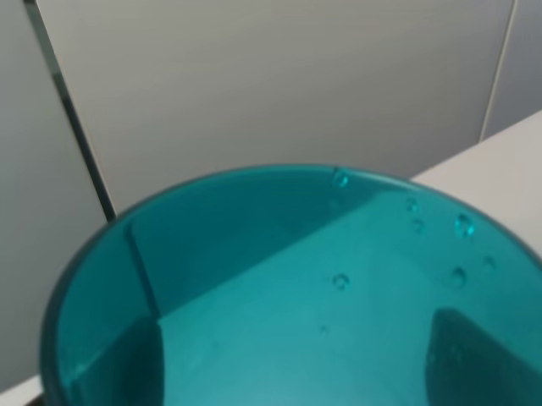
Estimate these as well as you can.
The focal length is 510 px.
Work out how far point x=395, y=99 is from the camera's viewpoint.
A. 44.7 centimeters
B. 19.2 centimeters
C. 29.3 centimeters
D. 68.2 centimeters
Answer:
A.
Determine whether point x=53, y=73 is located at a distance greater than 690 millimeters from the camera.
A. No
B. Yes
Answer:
A.
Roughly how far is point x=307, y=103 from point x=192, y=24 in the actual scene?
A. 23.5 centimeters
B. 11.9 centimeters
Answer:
B.
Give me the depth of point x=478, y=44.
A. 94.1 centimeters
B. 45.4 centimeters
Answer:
B.
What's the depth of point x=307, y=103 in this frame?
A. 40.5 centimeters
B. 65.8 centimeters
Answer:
A.
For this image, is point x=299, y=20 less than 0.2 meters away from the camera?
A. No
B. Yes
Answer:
A.
